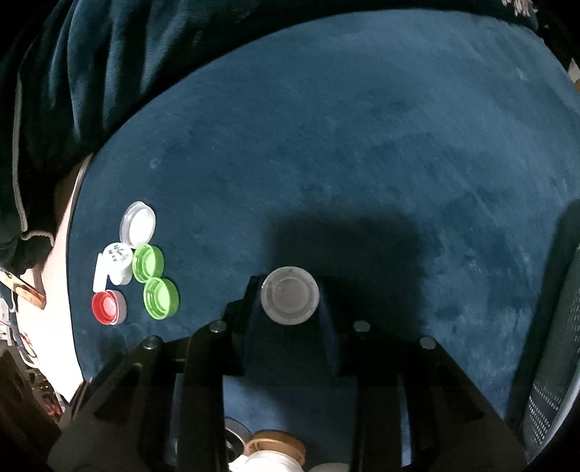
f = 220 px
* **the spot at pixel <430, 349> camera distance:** 0.059 m
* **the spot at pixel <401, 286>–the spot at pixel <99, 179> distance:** 0.390 m
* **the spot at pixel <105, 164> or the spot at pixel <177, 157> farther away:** The spot at pixel <105, 164>
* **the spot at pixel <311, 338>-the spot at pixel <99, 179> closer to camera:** The spot at pixel <311, 338>
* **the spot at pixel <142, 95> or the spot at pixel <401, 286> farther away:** The spot at pixel <142, 95>
